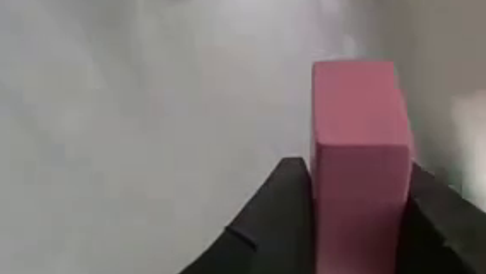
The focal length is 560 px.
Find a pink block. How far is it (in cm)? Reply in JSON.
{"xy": [361, 161], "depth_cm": 8.1}
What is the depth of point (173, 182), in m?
0.21
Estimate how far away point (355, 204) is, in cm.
8.4
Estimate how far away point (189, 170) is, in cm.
20.4
